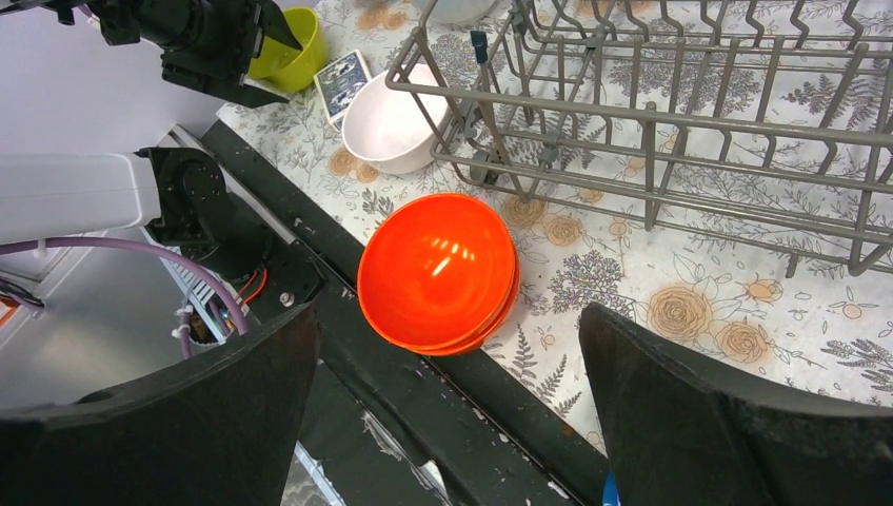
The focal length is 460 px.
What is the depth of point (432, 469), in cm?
33.1
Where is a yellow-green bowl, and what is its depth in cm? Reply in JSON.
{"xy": [286, 65], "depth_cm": 56.3}
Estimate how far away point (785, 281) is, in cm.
29.9
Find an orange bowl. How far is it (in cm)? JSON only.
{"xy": [435, 276], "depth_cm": 33.7}
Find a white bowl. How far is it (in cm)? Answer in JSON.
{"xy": [385, 131], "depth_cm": 46.6}
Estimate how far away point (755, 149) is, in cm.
34.0
